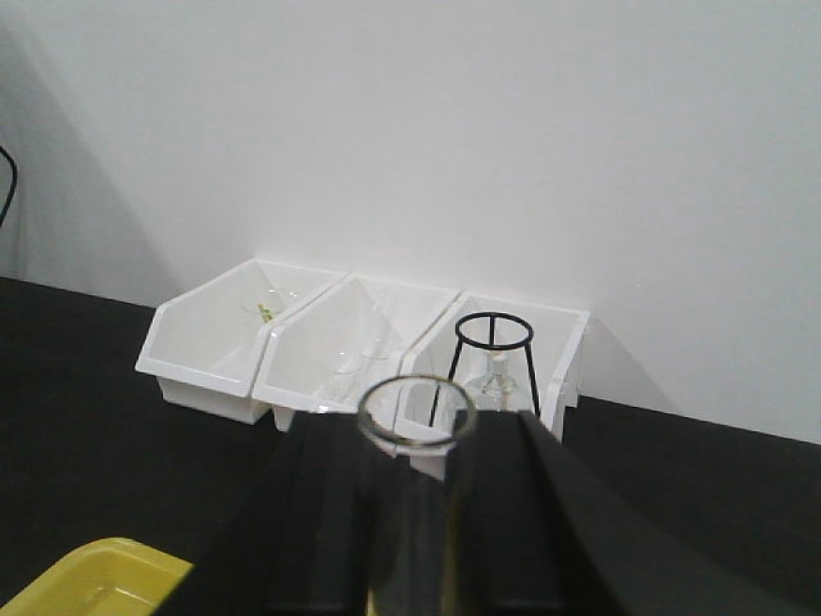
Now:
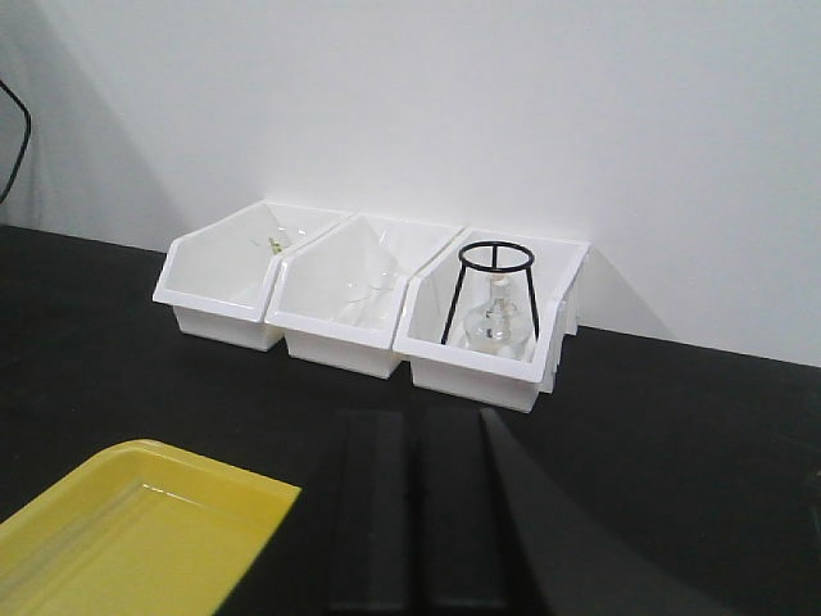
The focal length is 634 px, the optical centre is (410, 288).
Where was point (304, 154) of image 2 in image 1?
[297, 214]
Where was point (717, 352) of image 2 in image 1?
[724, 428]
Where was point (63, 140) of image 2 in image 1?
[50, 192]
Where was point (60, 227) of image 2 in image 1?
[46, 279]
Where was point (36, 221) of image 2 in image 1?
[21, 271]
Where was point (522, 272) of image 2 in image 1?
[521, 349]
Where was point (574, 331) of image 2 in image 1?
[574, 403]
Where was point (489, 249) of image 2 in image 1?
[486, 321]
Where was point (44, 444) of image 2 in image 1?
[14, 535]
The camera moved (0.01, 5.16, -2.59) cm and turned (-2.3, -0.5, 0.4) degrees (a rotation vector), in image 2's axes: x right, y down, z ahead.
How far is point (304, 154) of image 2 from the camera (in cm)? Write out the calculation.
Same point in image 1: (297, 214)
Lens distortion: small
Without the rotation = (297, 214) rotated by (2.3, 0.5, -0.4) degrees = (301, 189)
Parallax in y = 189 - 154 = 35 px
Pixels from centre = 189 - 288 = -99 px
Depth = (focal length * move down - pixels from centre * move ahead) / parallax = (634 * 5.16 - (-99) * (-2.59)) / 35 = (3271.44 - 256.41) / 35 = 3015.03 / 35 = 86.1 cm
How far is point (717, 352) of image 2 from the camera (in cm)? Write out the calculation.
Same point in image 1: (724, 428)
Lens distortion: small
Without the rotation = (724, 428) rotated by (2.3, 0.5, -0.4) degrees = (729, 400)
Parallax in y = 400 - 352 = 48 px
Pixels from centre = 400 - 288 = 112 px
Depth = (focal length * move down - pixels from centre * move ahead) / parallax = (634 * 5.16 - 112 * (-2.59)) / 48 = (3271.44 - (-290.08)) / 48 = 3561.52 / 48 = 74.2 cm
